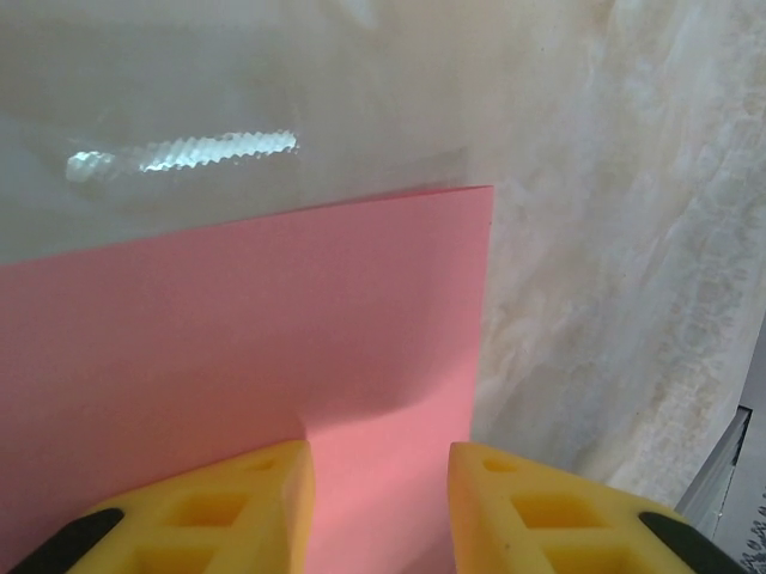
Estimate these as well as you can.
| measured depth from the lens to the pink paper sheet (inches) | 4 |
